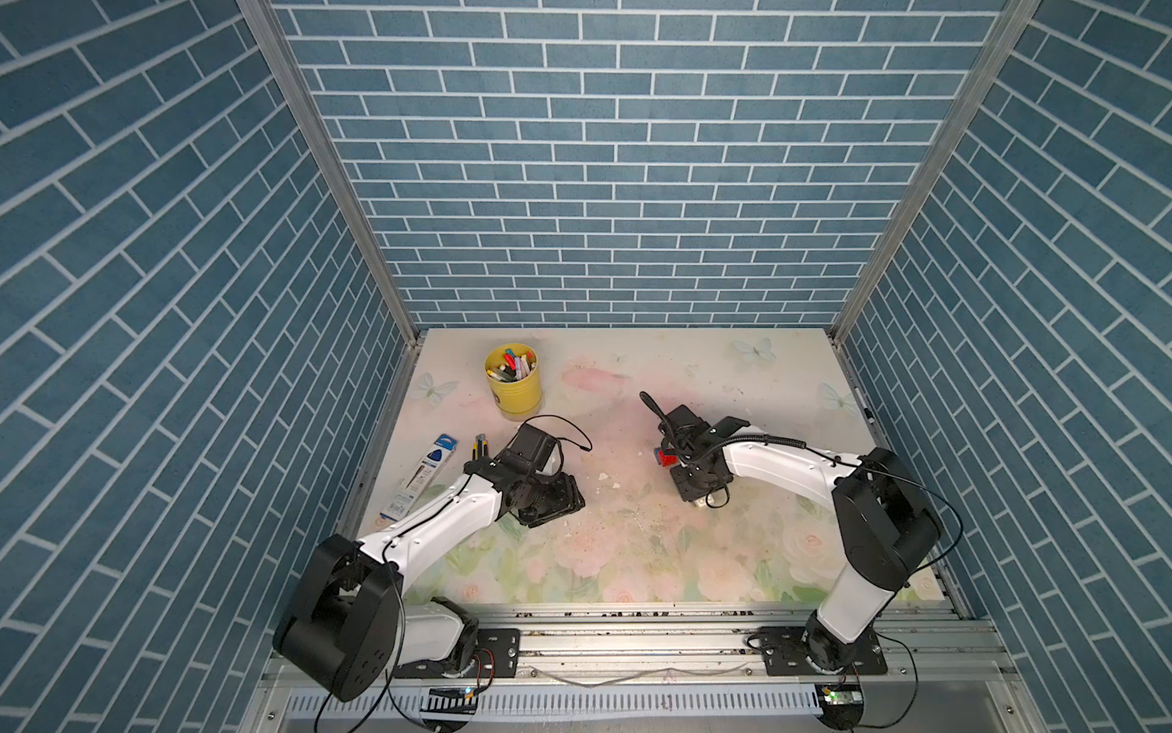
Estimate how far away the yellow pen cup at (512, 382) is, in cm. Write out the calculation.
Real size ~ 17.2 cm
Edges: (512, 344), (512, 420)
Size in pixels = 420 - 344 = 76 px
Focal length ~ 450 px
Depth = focal length * real size / size in pixels = 450 * 17.2 / 76 = 101.8 cm
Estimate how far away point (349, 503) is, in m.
0.975
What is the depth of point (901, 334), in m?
1.016
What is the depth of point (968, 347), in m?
0.830
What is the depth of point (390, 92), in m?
0.807
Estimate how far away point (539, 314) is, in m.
1.238
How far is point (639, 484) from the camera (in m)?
0.957
